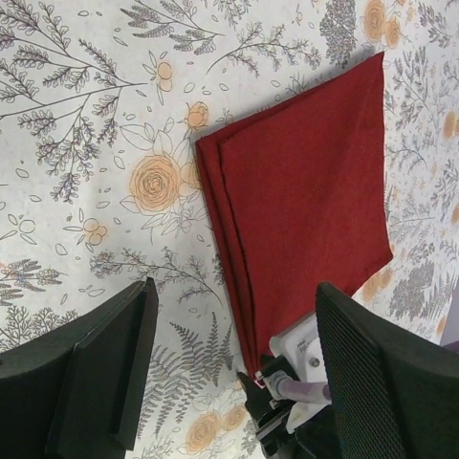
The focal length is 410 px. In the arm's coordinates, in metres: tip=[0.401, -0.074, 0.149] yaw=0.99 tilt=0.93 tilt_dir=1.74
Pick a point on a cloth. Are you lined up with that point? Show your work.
Cloth: at (292, 163)
Spot straight below the gripper: (75, 217)
Gap right in the image ≈ 0.185 m
Gap up in the image ≈ 0.017 m
Image right, in the arm's axes = (cos(yaw), sin(yaw)) = (cos(0.99), sin(0.99)) = (0.549, 0.836)
Image up, in the arm's axes = (-sin(yaw), cos(yaw)) = (-0.836, 0.549)
Move = gap right * image right + gap up * image up = 0.185 * (0.549, 0.836) + 0.017 * (-0.836, 0.549) = (0.087, 0.164) m
New position = tip + move = (0.401, -0.074) + (0.087, 0.164) = (0.488, 0.090) m
Length of the move = sqrt(0.087^2 + 0.164^2) = 0.186 m
Lined up (within 0.02 m)? 0.186 >= 0.02, so no
